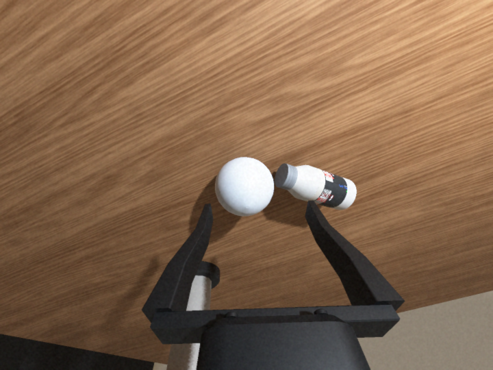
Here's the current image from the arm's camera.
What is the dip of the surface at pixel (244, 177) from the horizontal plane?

52°.

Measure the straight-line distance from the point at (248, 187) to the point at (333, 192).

11.0 cm.

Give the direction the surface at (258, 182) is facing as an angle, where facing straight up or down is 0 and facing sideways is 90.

48°.

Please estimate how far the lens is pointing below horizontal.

53°.

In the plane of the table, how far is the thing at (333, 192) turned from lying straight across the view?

23°.

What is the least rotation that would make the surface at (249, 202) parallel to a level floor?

9°.

